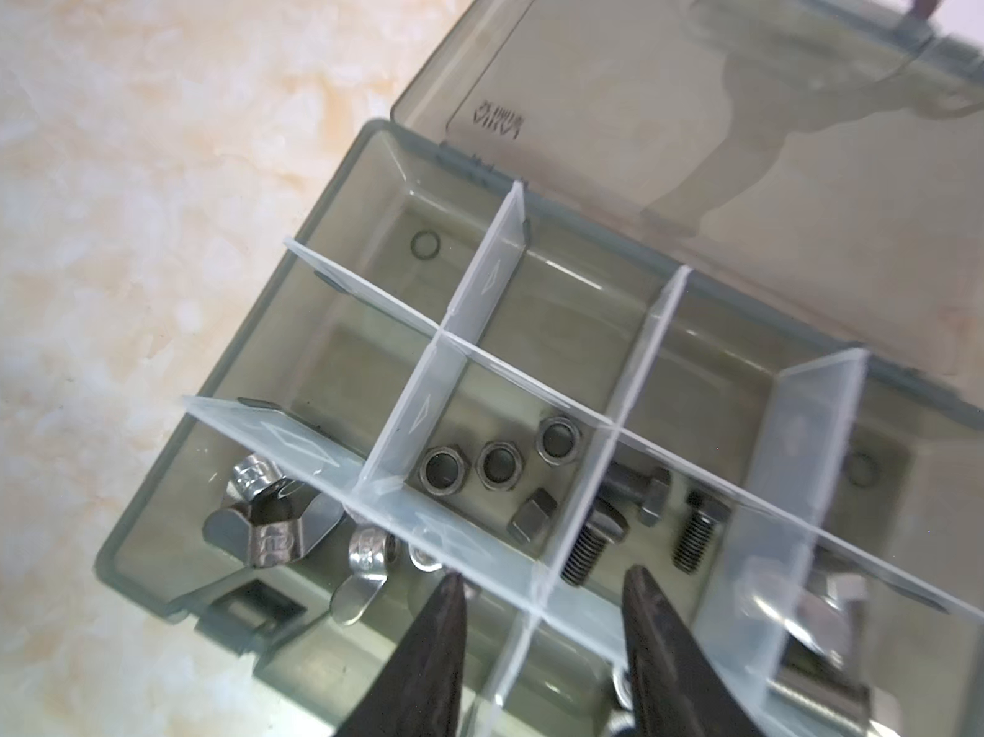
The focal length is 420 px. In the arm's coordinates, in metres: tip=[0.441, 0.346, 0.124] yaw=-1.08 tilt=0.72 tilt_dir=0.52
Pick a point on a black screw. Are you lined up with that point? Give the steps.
Black screw: pixel (711, 512)
Spot straight below the gripper: (544, 534)
Offset right in the picture ≈ 0.072 m
Offset up in the picture ≈ 0.008 m
Picture right, in the arm's axes = (cos(yaw), sin(yaw)) = (cos(-1.08), sin(-1.08)) = (0.471, -0.882)
Picture up, in the arm's axes = (-sin(yaw), cos(yaw)) = (0.882, 0.471)
Move = offset right × picture right + offset up × picture up = 0.072 × (0.471, -0.882) + 0.008 × (0.882, 0.471) = (0.041, -0.060) m
New position = tip + move = (0.441, 0.346) + (0.041, -0.060) = (0.482, 0.286) m
Length of the move = √(0.041² + (-0.060)²) = 0.073 m
Lined up (within 0.02 m)? 0.073 ≥ 0.02, so no
